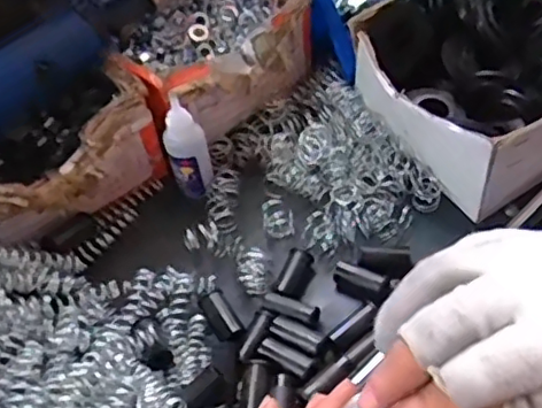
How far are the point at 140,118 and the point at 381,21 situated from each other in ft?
0.56

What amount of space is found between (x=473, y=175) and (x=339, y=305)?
11.6cm

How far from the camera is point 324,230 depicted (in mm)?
431

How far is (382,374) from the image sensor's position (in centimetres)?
26.1

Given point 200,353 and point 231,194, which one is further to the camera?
point 231,194

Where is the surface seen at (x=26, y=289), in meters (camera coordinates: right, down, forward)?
(-0.132, 0.047, 0.396)

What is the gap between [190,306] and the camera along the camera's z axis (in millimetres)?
409

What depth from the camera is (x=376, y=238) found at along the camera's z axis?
0.43 meters

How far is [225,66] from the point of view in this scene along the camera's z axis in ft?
1.52

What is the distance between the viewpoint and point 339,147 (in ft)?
1.50

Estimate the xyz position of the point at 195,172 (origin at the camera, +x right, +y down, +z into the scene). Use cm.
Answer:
(-4.7, -2.0, 45.4)

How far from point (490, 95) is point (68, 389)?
0.995 ft

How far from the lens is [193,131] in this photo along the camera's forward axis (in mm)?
439

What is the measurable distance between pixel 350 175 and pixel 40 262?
19.4 cm

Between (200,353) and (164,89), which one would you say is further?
(164,89)

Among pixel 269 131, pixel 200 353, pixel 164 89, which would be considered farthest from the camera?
pixel 269 131

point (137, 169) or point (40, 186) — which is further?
point (137, 169)

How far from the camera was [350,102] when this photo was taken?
47.6cm

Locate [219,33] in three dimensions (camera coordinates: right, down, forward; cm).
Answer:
(-3.5, -12.3, 50.5)

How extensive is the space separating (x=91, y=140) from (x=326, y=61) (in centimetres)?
18.4

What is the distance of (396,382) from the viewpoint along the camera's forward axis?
256 mm

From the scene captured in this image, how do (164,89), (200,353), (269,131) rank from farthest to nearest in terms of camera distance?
(269,131) > (164,89) > (200,353)

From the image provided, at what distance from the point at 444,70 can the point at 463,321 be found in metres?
0.27
